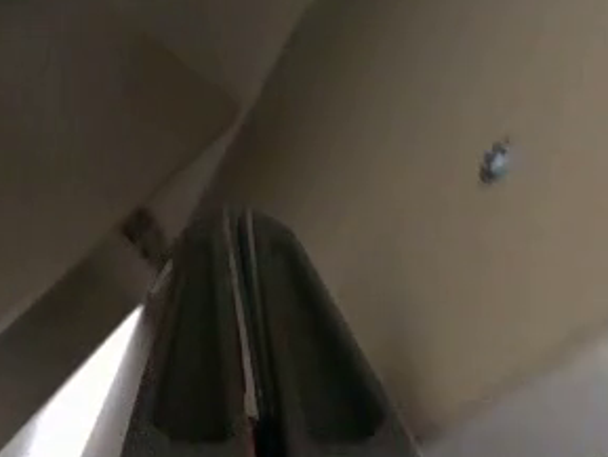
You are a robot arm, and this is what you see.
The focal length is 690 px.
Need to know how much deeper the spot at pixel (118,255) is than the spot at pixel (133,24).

About 14.2 cm

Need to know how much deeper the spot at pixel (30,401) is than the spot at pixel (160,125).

About 11.8 cm

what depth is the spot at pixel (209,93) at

About 50.0 cm

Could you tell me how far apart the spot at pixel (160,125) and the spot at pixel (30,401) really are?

About 29.2 cm

